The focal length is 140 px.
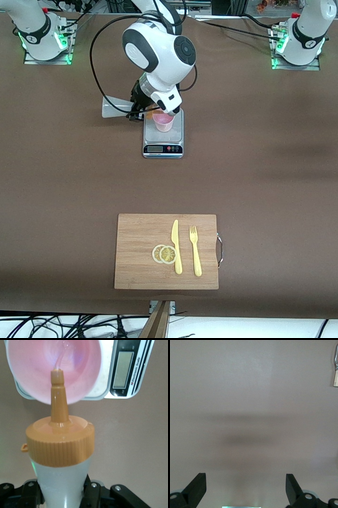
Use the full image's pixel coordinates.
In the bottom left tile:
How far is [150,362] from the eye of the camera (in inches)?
8.86

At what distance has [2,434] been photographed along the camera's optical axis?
1.013 feet

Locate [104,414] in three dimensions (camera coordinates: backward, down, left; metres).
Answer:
(-0.282, -0.020, -0.042)

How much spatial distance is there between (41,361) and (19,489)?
13.3 centimetres

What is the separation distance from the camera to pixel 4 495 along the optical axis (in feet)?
0.321

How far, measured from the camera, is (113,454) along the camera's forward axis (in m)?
0.355

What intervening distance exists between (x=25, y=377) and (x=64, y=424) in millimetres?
62

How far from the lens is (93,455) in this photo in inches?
14.04

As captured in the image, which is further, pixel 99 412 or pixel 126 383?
pixel 99 412

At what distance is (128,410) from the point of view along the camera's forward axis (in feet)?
0.913

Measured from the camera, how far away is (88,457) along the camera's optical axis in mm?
95

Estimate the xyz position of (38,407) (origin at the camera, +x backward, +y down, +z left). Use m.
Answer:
(-0.268, -0.034, 0.092)

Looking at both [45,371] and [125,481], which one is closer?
[45,371]

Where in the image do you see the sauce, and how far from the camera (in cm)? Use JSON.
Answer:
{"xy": [61, 456], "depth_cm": 8.1}

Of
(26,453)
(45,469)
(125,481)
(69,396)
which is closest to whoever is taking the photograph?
(45,469)

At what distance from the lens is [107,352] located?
0.603 ft

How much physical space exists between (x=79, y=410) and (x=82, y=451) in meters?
0.195

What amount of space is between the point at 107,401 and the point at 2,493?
0.221m
